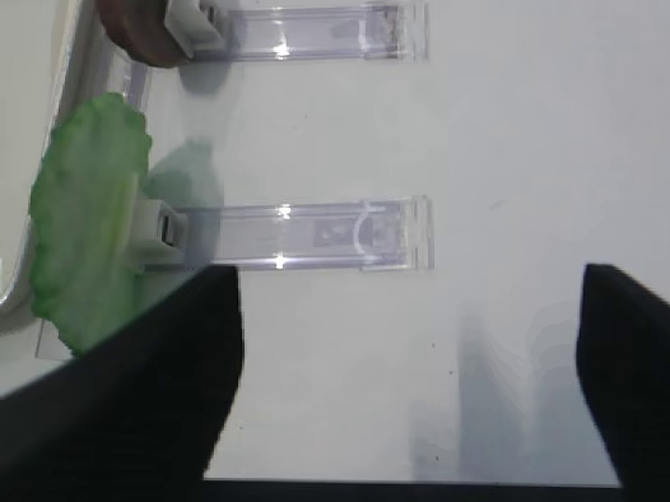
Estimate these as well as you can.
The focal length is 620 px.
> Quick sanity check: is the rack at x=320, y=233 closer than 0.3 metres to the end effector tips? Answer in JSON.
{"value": true}
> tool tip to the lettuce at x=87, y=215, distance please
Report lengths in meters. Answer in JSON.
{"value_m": 0.188}
